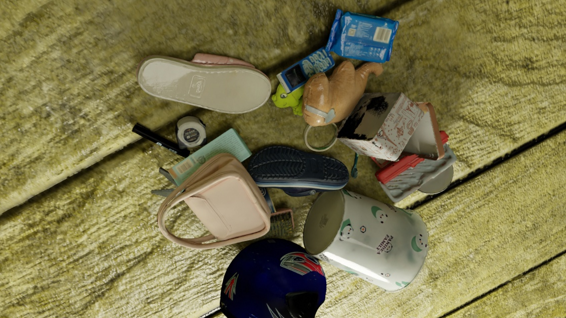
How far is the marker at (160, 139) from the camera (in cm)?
100.1
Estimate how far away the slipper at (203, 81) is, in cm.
94.0
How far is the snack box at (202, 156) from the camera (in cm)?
101.9
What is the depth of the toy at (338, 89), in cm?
102.2
